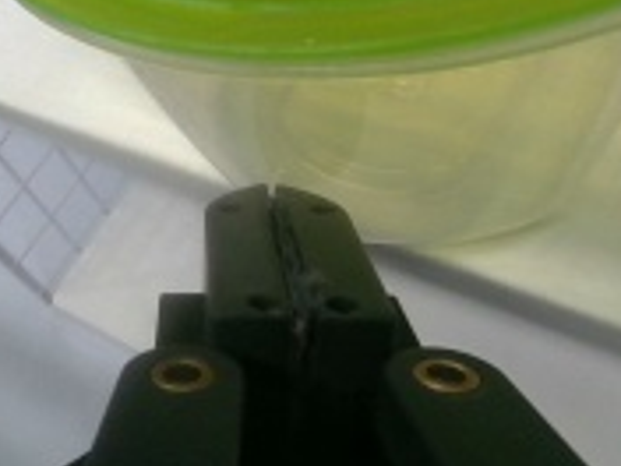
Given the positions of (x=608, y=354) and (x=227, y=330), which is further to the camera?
(x=608, y=354)

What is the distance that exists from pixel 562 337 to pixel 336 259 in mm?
237

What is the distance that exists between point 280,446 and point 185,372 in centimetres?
1.7

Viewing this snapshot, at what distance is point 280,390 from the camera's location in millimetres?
81

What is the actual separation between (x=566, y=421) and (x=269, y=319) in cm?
23.8

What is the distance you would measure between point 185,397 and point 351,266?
2.8cm

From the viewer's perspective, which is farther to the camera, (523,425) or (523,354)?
(523,354)

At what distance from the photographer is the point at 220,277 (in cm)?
8.6

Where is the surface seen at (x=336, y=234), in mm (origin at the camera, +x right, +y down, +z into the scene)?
(3, 0, 96)

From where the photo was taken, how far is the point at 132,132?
0.488ft

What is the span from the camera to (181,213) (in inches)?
14.53

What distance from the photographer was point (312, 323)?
0.079 meters

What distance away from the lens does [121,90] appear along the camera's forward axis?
0.512 feet

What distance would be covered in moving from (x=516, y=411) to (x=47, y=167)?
1.284ft

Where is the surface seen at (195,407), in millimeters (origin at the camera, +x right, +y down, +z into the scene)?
(-10, 15, 66)

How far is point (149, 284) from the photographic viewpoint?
35.2 centimetres

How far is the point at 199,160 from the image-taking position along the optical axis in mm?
141

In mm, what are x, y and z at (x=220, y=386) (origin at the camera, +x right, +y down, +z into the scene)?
(-8, 14, 70)

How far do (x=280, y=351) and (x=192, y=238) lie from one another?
11.25 inches

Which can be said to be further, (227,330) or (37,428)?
(37,428)

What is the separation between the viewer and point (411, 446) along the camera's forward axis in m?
0.068
